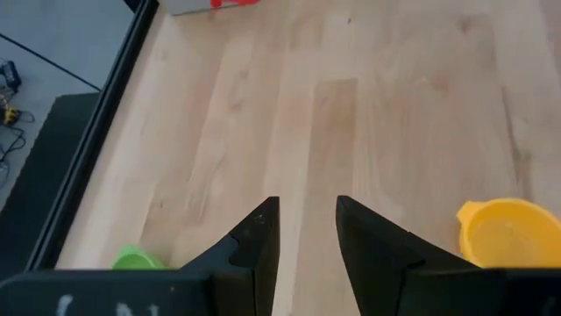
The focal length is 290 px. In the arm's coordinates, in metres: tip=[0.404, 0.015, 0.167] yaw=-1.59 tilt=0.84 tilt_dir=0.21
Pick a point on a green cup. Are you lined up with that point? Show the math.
Green cup: at (133, 259)
Spot straight below the gripper: (341, 262)
Error right in the picture ≈ -0.205 m
Error up in the picture ≈ 0.006 m
Picture right, in the arm's axes = (cos(yaw), sin(yaw)) = (cos(-1.59), sin(-1.59)) = (-0.019, -1.000)
Picture up, in the arm's axes = (-sin(yaw), cos(yaw)) = (1.000, -0.019)
Move = error right × picture right + error up × picture up = -0.205 × (-0.019, -1.000) + 0.006 × (1.000, -0.019) = (0.010, 0.205) m
Goal = tip + move = (0.404, 0.015) + (0.010, 0.205) = (0.414, 0.220) m
Length of the move = √(0.010² + 0.205²) = 0.205 m
Lined up (within 0.02 m)? 0.205 ≥ 0.02, so no
